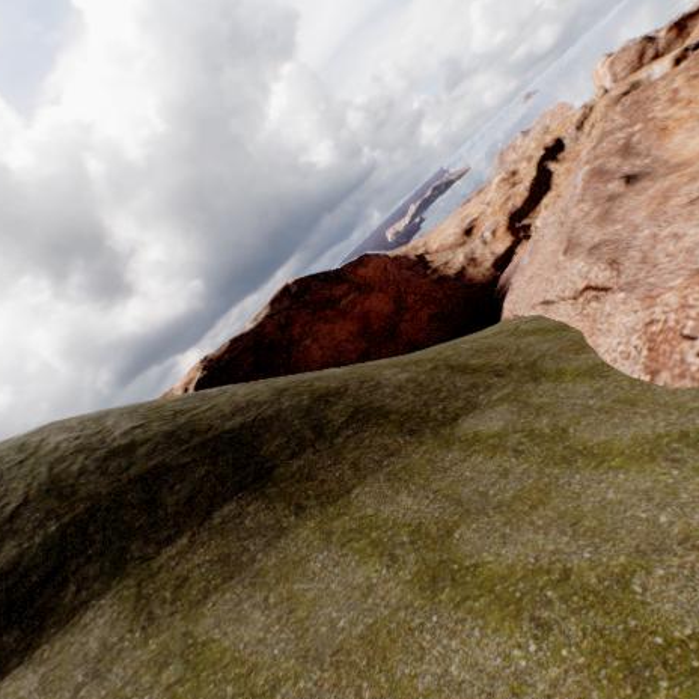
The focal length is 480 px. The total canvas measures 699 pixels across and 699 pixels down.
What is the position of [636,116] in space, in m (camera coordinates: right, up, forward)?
(15.94, 12.90, 25.02)

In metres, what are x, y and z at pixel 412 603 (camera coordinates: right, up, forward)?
(0.87, -3.37, 6.48)

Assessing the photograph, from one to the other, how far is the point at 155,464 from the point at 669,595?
37.3ft

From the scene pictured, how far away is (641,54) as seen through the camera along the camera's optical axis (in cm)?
5551

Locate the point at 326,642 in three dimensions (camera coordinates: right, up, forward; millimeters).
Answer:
(-272, -3888, 6584)

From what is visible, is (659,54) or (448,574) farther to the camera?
(659,54)

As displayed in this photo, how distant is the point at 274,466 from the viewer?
1173cm

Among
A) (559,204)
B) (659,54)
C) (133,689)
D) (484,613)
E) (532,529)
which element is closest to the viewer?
(484,613)

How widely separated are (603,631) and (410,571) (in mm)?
3102

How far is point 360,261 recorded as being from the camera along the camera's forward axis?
103 ft

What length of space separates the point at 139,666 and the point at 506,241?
33727mm

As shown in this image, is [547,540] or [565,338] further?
[565,338]

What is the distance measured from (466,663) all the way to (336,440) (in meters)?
7.19

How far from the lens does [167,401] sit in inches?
672

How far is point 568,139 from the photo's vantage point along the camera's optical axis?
4327 cm

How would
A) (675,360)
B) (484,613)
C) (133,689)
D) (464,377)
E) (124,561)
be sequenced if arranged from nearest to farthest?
1. (484,613)
2. (133,689)
3. (675,360)
4. (124,561)
5. (464,377)

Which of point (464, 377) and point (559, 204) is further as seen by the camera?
point (559, 204)

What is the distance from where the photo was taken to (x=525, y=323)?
56.2 feet

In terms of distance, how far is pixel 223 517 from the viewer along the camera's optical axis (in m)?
10.6

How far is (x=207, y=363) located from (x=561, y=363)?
17501 millimetres

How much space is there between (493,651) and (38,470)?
43.1 feet

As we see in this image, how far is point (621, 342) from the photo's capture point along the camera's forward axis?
35.0ft

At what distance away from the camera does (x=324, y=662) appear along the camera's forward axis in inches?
246
